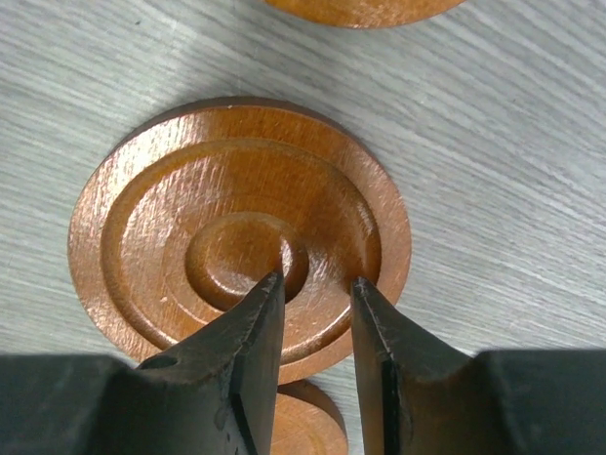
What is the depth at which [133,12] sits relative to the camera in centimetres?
10.9

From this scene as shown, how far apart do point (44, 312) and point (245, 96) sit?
10.4 cm

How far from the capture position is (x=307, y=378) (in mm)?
182

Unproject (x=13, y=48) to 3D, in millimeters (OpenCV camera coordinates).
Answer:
(-73, -45, 110)

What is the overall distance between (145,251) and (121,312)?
24mm

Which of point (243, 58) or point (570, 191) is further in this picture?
point (570, 191)

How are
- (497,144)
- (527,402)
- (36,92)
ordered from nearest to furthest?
1. (527,402)
2. (36,92)
3. (497,144)

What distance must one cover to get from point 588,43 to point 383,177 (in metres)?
0.075

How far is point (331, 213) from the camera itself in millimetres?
136

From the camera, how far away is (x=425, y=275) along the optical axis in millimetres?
163

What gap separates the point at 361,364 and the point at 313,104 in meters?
0.074

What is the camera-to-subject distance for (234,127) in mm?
119

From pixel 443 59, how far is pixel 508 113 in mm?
30

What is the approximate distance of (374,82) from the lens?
12.4cm

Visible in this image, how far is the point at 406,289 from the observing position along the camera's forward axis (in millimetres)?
165

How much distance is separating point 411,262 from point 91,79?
4.69 inches

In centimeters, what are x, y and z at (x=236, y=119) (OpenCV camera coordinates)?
(-1.8, -3.0, 11.9)

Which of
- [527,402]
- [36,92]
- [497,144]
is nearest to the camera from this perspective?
[527,402]

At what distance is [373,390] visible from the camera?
0.079 m

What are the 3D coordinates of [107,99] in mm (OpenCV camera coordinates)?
(-53, -35, 119)

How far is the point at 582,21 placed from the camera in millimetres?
121

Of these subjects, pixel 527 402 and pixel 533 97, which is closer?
pixel 527 402
